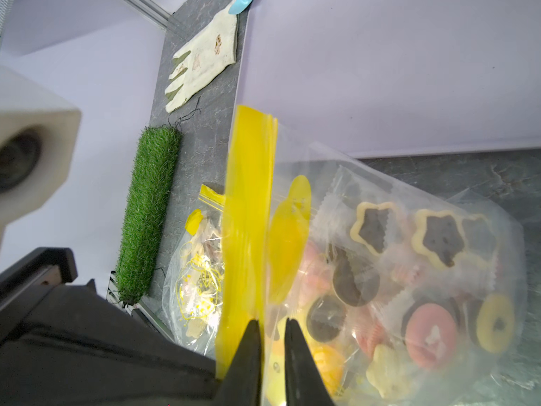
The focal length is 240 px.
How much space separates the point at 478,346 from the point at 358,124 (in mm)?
191

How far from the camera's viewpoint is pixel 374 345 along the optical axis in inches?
6.92

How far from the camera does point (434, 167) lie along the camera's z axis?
0.646ft

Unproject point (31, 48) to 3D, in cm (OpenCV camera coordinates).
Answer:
(-53.8, -32.5, 52.6)

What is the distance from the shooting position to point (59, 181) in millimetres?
80

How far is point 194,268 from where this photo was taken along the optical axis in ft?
1.10

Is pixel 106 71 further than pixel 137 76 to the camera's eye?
No

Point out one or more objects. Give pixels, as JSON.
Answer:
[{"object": "ziploc bag", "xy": [361, 178]}, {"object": "cookies", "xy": [437, 240]}]

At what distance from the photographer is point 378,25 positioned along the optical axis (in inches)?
9.56

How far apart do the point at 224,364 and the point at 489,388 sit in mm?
189

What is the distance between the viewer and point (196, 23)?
54.5 cm

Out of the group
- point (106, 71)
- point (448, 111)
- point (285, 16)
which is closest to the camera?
point (448, 111)

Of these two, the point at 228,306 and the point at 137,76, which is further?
the point at 137,76

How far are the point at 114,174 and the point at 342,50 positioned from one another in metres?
0.64

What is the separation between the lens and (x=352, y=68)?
10.08 inches

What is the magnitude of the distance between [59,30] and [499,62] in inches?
32.46

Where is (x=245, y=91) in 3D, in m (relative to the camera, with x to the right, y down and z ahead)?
(-0.039, -0.166, 0.374)

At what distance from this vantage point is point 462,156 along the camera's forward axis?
0.19m
